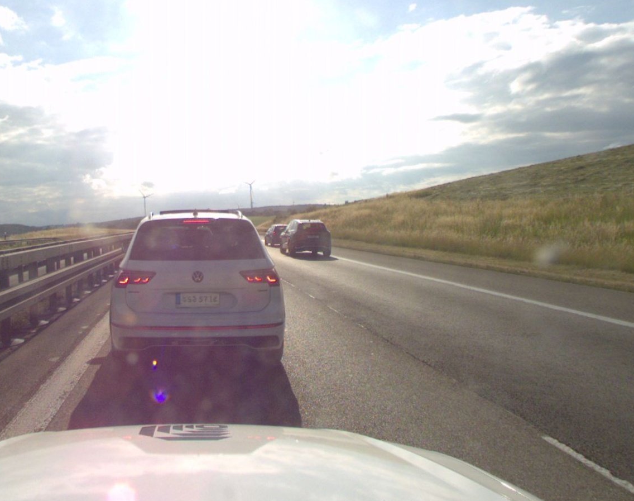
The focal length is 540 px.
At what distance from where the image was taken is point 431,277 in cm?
1594

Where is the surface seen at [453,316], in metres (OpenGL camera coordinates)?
(1.95, -0.99, -9.35)

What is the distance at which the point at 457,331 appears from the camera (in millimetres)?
8113

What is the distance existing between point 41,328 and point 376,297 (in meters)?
6.50

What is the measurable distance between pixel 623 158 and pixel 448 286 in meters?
64.0

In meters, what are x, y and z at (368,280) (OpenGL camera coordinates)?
(1.11, -0.75, -14.71)

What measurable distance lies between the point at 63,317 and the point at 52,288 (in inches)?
42.8

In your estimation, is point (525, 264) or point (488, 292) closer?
point (488, 292)

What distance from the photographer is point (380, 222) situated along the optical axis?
179 feet

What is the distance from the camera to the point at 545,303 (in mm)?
11316

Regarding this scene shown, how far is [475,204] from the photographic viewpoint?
52.7m

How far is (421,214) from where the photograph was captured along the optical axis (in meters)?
52.5

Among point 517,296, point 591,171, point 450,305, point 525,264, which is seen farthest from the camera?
point 591,171

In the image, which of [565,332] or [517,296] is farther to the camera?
[517,296]

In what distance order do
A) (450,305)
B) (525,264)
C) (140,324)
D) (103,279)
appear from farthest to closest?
(525,264), (103,279), (450,305), (140,324)

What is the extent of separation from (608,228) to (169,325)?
25667 mm

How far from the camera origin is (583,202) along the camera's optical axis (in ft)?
132

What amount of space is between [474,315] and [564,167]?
72836 millimetres

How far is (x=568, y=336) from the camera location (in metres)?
8.07

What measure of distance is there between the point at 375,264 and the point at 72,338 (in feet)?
48.3

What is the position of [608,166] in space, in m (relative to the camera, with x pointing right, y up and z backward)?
(28.29, 8.77, -64.93)

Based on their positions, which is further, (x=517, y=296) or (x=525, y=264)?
(x=525, y=264)

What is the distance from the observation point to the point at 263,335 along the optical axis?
515cm
